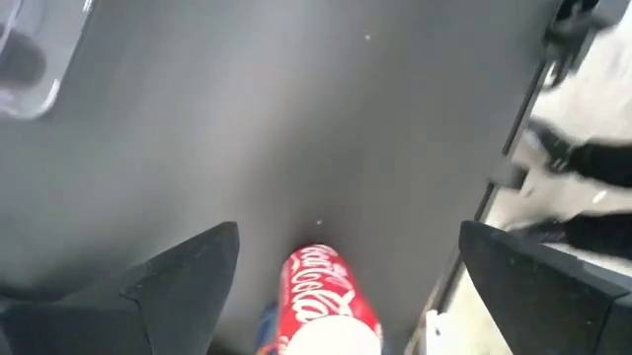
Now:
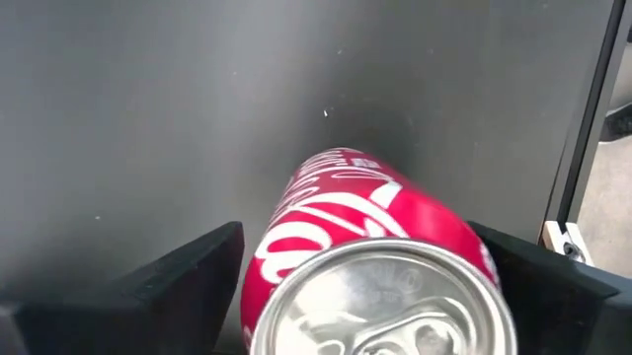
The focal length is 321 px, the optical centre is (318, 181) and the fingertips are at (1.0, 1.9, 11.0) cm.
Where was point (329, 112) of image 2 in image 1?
[319, 223]
